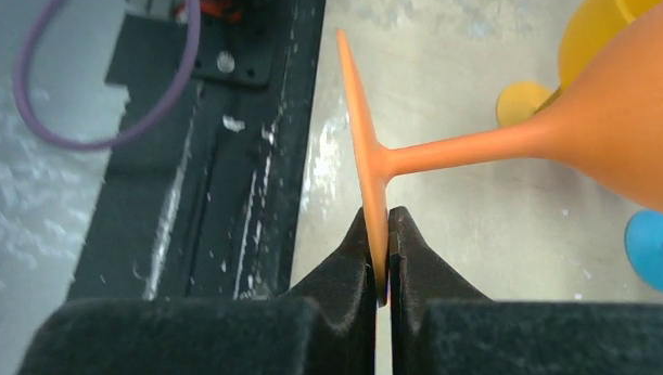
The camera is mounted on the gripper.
**Question:** Need depth of the point at (607, 275) from the camera. Reply in plain English.
**Answer:** 374mm, roughly.

**Question:** Please give distance of the point at (657, 46) from the point at (424, 217). Reply in plain English.
**Answer:** That's roughly 272mm.

**Question:** Range to the point at (278, 186)? Reply in plain English.
**Answer:** Estimated at 361mm.

**Question:** Tell me how far it is between the point at (216, 176) and the point at (524, 369). Reply in plain English.
**Answer:** Looks like 338mm.

**Question:** The point at (278, 186) to the point at (520, 165), how far? Reply in plain English.
**Answer:** They're about 209mm apart.

